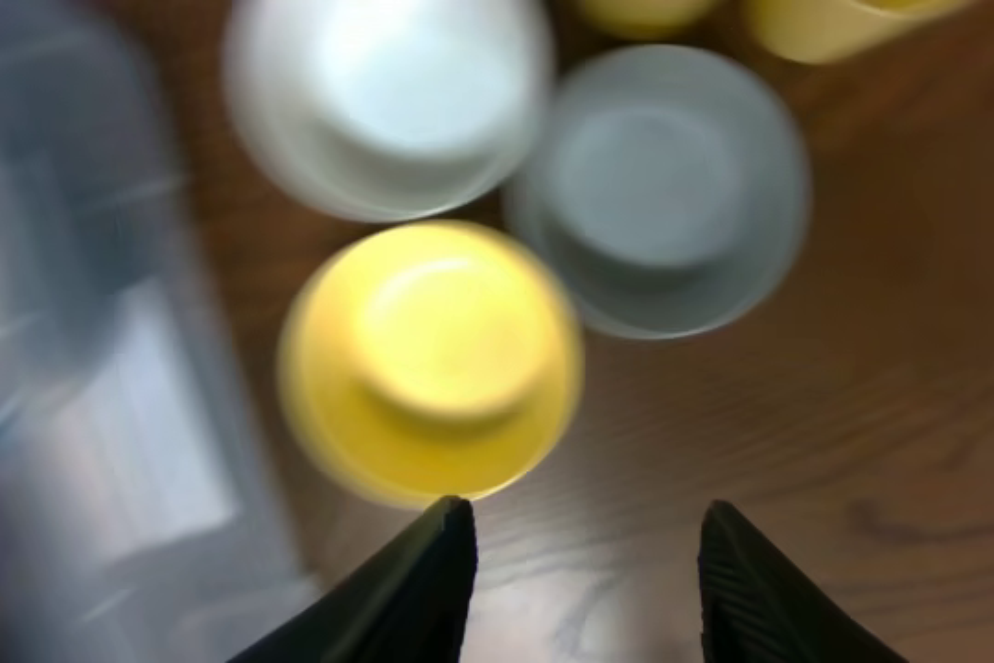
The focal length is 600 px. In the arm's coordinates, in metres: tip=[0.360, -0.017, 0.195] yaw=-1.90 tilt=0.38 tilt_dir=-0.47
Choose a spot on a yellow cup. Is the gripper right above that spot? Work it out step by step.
Yellow cup: pixel (431, 347)
Where the gripper would land: (560, 378)
Offset right in the picture: about -0.063 m
Offset up in the picture: about 0.014 m
Picture right, in the arm's axes = (cos(yaw), sin(yaw)) = (cos(-1.90), sin(-1.90)) = (-0.323, -0.946)
Picture up, in the arm's axes = (-sin(yaw), cos(yaw)) = (0.946, -0.323)
Move = offset right * picture right + offset up * picture up = -0.063 * (-0.323, -0.946) + 0.014 * (0.946, -0.323) = (0.034, 0.055) m
New position = tip + move = (0.360, -0.017) + (0.034, 0.055) = (0.394, 0.038) m
Length of the move = sqrt(0.034^2 + 0.055^2) = 0.065 m
Lined up (within 0.02 m)? 0.065 >= 0.02, so no
